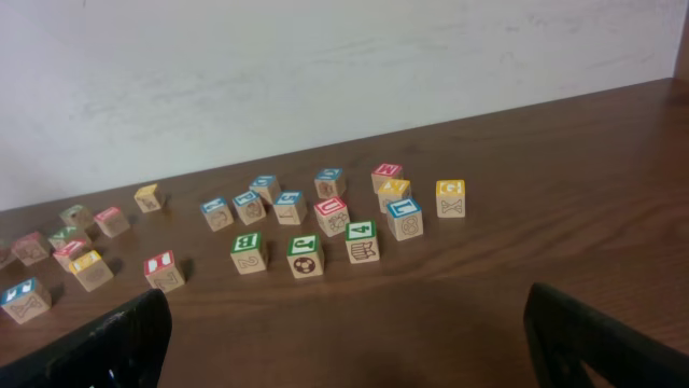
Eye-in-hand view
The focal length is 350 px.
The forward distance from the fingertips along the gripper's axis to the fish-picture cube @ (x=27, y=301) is 21.4 cm.
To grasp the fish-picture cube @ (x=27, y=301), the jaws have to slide left.
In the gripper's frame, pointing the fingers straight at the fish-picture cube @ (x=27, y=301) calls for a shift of 33.7 cm to the left and 18.8 cm down.
